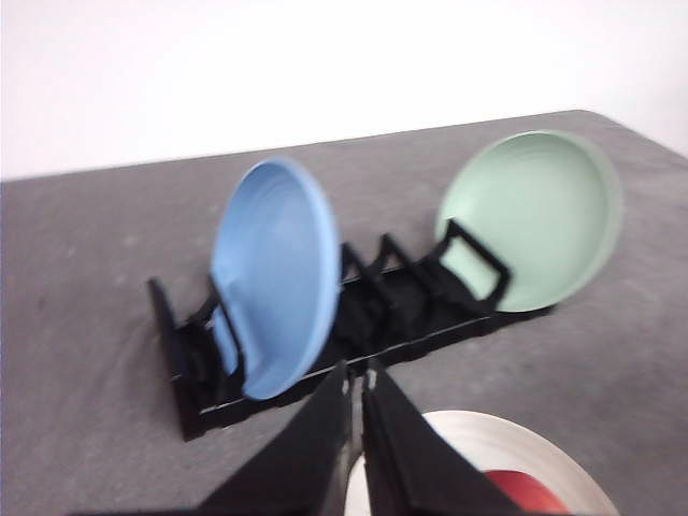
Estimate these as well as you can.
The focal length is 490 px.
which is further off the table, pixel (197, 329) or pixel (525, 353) pixel (197, 329)
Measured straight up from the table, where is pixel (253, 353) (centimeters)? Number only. 2.6
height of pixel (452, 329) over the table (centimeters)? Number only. 2.1
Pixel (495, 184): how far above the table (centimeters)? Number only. 9.6
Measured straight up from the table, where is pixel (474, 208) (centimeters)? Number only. 6.7
